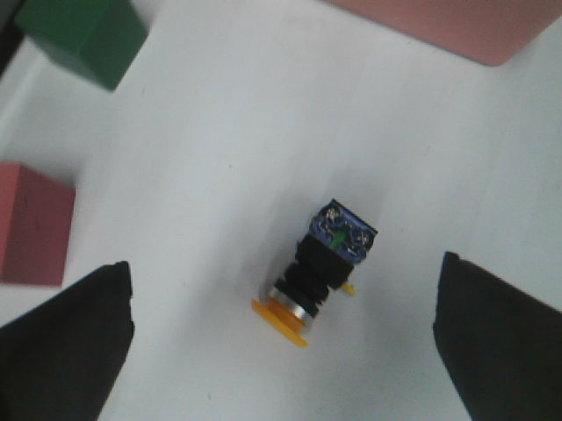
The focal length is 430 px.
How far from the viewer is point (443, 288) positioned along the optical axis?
0.324ft

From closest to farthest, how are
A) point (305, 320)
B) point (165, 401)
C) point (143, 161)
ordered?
1. point (305, 320)
2. point (165, 401)
3. point (143, 161)

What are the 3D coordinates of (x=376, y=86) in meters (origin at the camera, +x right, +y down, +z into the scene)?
(0.064, -0.071, 0.291)

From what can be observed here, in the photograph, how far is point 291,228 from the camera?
27.5 cm

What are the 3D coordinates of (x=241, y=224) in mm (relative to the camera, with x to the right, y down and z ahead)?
(-26, 21, 277)

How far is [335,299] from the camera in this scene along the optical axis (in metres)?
0.27

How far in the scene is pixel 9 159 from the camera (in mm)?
291

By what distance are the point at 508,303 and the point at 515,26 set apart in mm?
219

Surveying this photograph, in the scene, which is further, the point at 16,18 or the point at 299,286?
the point at 16,18

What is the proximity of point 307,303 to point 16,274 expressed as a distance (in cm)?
15.2

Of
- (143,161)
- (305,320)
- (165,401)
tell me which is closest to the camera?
(305,320)

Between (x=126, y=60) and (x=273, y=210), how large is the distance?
14.2 centimetres

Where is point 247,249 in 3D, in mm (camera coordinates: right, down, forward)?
(-22, 37, 273)

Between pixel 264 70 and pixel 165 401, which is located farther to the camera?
pixel 264 70

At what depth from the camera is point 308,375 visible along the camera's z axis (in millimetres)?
256

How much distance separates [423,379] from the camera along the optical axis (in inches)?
9.91

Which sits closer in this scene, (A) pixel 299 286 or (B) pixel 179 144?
(A) pixel 299 286

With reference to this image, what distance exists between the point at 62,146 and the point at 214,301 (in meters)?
0.15

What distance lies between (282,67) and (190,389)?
0.21 m

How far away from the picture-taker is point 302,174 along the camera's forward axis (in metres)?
0.28

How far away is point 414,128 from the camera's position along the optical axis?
28.2cm

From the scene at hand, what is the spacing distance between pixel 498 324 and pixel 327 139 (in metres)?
0.21

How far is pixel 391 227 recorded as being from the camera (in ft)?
0.89
